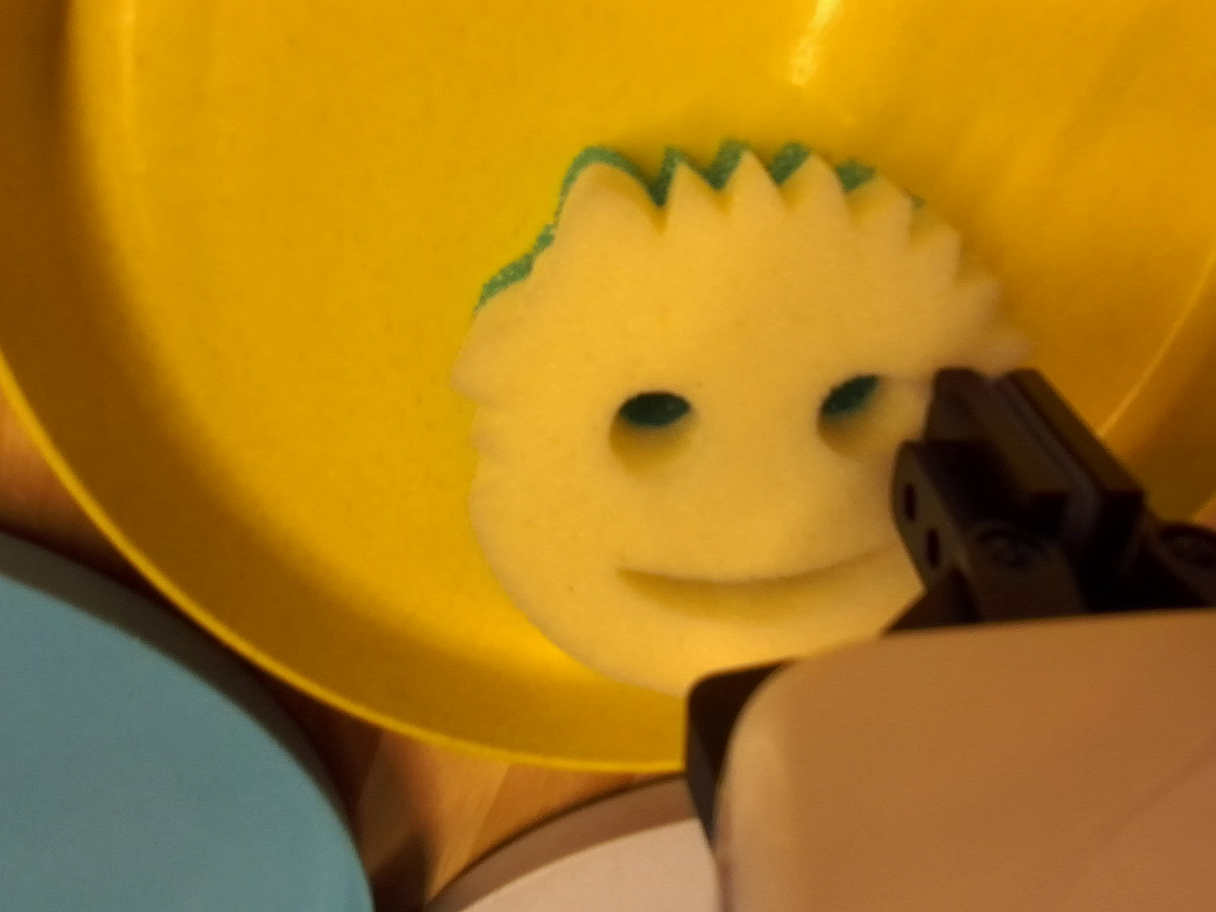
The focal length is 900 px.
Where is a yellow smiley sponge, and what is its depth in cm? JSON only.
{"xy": [724, 324], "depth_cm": 14.5}
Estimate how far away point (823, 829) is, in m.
0.065
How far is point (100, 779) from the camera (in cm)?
22.6
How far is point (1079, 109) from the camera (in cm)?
17.1
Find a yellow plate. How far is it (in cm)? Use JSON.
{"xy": [245, 176], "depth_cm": 15.9}
